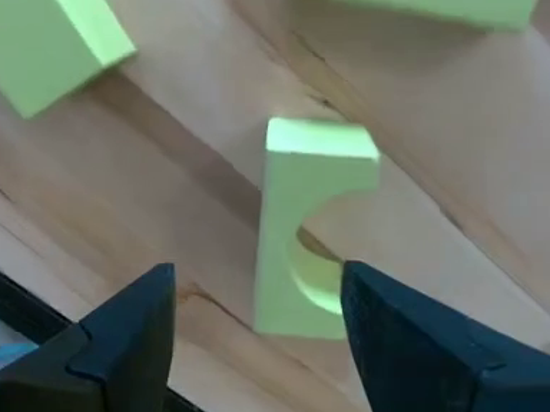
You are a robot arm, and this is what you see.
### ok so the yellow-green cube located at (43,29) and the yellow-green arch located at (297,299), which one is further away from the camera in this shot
Looks like the yellow-green arch.

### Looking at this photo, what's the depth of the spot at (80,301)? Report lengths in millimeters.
It's 169 millimeters away.

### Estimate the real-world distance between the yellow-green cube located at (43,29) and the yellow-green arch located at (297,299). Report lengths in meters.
0.103 meters

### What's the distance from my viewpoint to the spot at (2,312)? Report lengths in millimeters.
I'd estimate 171 millimeters.

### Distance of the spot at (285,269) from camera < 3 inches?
No

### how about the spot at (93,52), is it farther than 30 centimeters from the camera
No

